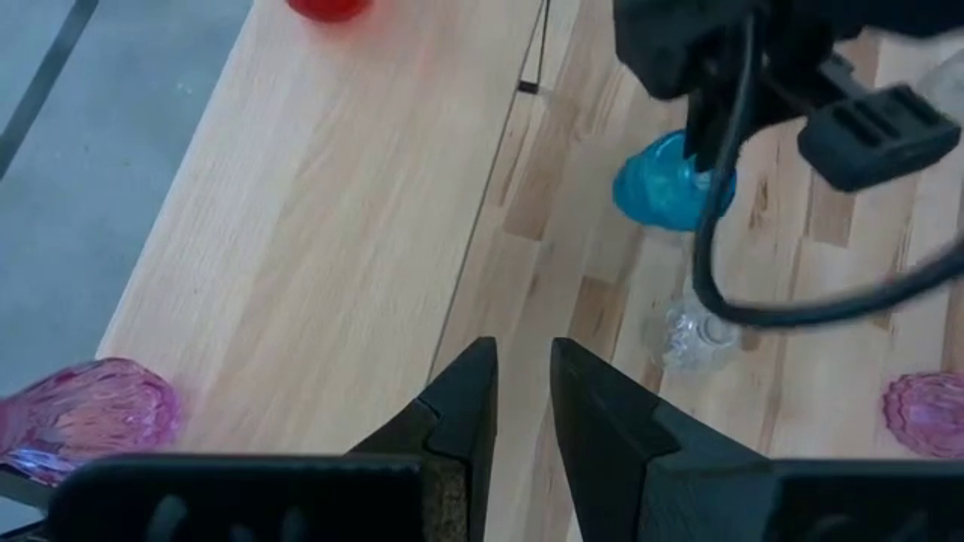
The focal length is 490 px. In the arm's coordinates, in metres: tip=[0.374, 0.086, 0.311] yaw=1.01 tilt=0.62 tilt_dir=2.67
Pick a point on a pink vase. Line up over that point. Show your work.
Pink vase: at (98, 411)
Spot straight below the gripper: (521, 397)
Gap right in the picture ≈ -0.202 m
Gap up in the picture ≈ -0.013 m
Picture right, in the arm's axes = (cos(yaw), sin(yaw)) = (cos(1.01), sin(1.01)) = (0.532, 0.847)
Picture up, in the arm's axes = (-sin(yaw), cos(yaw)) = (-0.847, 0.532)
Move = gap right * picture right + gap up * picture up = -0.202 * (0.532, 0.847) + (-0.013) * (-0.847, 0.532) = (-0.096, -0.178) m
Target = tip + move = (0.374, 0.086) + (-0.096, -0.178) = (0.278, -0.092) m
Length of the move = sqrt((-0.096)^2 + (-0.178)^2) = 0.202 m
Lined up already (within 0.02 m)? 0.202 >= 0.02, so no
